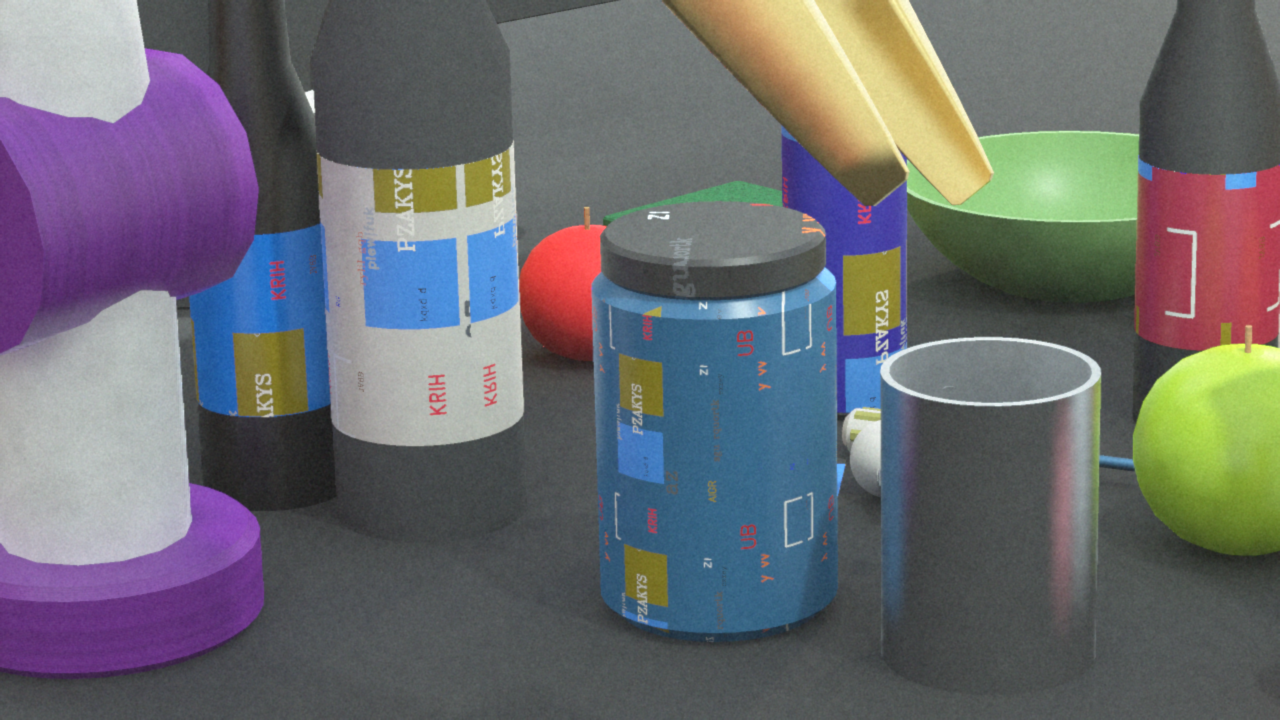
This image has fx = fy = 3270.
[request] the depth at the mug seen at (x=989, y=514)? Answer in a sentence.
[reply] That's 1.10m.
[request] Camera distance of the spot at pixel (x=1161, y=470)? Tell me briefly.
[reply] Looks like 1.22m.
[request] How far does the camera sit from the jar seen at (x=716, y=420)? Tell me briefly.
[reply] Approximately 1.14m.
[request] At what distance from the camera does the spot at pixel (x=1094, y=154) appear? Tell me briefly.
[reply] Estimated at 1.65m.
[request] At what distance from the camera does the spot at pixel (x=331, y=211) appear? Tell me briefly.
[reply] 1.25m from the camera.
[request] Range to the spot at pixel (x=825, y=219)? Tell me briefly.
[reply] Estimated at 1.37m.
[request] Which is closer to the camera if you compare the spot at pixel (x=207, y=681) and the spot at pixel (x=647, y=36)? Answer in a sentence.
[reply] The spot at pixel (x=207, y=681) is closest.
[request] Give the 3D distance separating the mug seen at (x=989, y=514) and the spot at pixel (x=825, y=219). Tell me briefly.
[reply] Around 0.29m.
